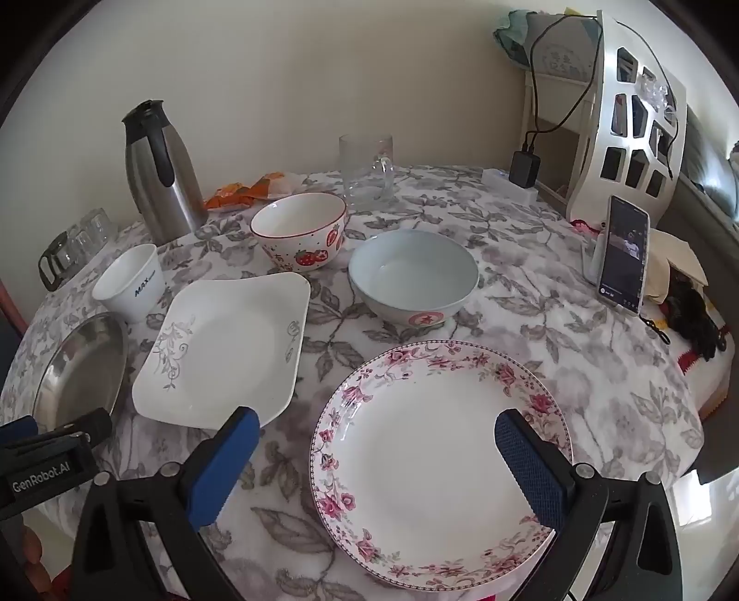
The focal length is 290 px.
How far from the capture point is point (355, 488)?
166 millimetres

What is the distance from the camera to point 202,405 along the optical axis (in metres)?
0.206

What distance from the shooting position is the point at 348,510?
0.153 metres

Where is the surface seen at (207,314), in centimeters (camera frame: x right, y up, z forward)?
(-18.3, 1.3, 27.1)

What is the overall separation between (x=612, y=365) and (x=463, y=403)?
183 millimetres

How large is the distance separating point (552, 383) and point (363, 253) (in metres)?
0.212

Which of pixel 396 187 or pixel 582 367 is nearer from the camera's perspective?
pixel 582 367

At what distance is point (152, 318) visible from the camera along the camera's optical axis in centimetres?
28.4

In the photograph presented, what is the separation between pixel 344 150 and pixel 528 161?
321mm

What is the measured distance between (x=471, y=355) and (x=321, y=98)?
1.939ft

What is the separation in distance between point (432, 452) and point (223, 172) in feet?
2.260

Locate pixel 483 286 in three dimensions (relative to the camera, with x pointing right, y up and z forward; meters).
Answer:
(0.120, 0.044, 0.295)

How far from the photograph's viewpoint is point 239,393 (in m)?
0.216

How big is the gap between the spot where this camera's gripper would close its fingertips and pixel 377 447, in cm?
7.6

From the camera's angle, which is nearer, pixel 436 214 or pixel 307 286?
pixel 307 286

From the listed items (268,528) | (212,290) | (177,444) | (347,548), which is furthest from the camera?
(212,290)

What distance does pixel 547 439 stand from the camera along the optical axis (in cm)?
17.1

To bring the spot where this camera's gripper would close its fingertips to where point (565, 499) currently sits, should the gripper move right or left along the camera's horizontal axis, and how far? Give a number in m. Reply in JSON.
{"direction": "right", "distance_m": 0.050}

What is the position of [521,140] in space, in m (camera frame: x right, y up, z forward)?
(0.365, 0.461, 0.526)

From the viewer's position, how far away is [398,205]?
42.1 cm

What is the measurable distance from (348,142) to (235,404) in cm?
35.6

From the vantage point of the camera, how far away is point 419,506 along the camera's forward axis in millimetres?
159

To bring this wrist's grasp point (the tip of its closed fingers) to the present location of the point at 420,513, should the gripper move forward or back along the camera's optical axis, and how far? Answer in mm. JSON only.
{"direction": "forward", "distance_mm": 26}

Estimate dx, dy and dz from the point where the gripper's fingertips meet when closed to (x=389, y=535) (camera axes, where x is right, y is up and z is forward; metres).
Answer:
(0.008, -0.096, 0.016)

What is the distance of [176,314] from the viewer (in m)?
0.255

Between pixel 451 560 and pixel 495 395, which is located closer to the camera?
pixel 451 560

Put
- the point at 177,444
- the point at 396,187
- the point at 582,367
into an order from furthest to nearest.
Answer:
the point at 396,187, the point at 582,367, the point at 177,444
